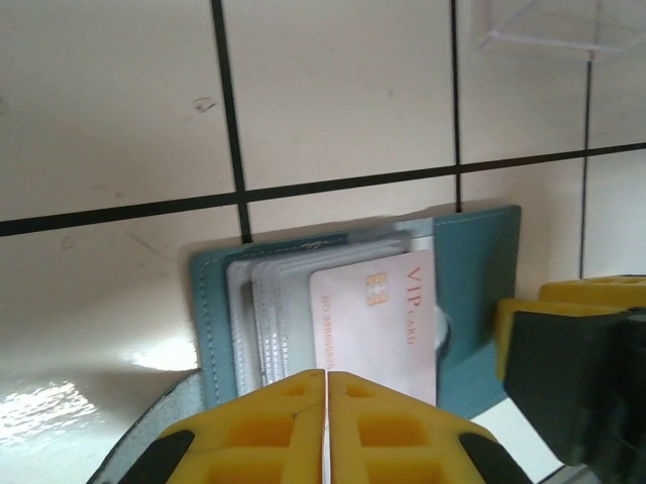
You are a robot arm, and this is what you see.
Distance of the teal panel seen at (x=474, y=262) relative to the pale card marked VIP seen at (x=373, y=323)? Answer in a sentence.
The distance separating the pale card marked VIP seen at (x=373, y=323) and the teal panel seen at (x=474, y=262) is roughly 64mm.
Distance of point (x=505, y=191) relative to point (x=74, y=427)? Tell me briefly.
The distance separating point (x=74, y=427) and point (x=505, y=191) is roughly 198mm.
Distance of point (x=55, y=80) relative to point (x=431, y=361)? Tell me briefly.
The distance separating point (x=431, y=361) and point (x=55, y=80) is roughly 170mm.
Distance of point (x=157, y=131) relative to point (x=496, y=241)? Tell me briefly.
The distance separating point (x=496, y=241) and point (x=157, y=131) is roughly 156mm.
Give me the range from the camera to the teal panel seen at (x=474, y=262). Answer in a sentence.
The teal panel seen at (x=474, y=262) has a depth from the camera of 187mm.
